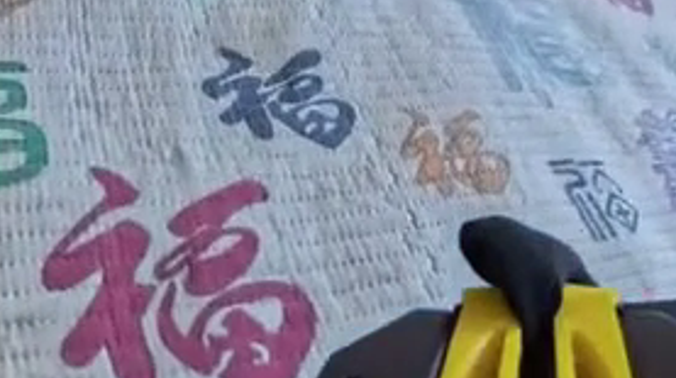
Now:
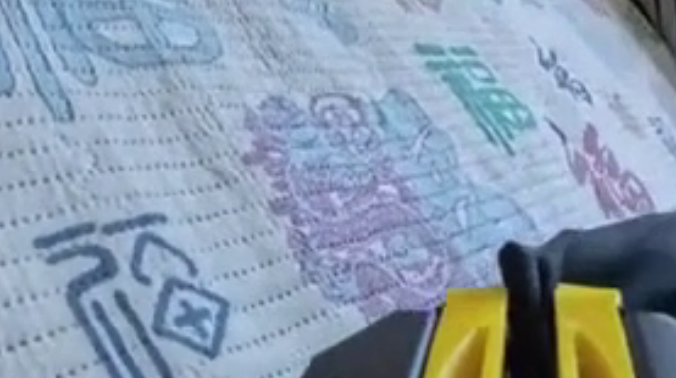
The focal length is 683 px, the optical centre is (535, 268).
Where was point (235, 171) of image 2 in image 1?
[634, 148]
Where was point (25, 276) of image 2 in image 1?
[544, 179]
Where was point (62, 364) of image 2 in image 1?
[565, 220]
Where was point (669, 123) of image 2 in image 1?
out of view
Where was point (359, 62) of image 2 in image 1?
out of view
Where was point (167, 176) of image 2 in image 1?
[601, 145]
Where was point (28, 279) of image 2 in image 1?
[545, 180]
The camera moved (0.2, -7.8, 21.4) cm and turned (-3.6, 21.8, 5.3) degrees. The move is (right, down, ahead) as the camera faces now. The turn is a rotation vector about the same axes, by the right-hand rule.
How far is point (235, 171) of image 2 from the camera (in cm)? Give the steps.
Match in image 1: (634, 148)
Lens distortion: too large to triangulate
Depth ≈ 27.7 cm
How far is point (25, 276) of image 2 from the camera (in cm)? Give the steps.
Match in image 1: (544, 179)
Lens distortion: too large to triangulate
Depth ≈ 18.2 cm
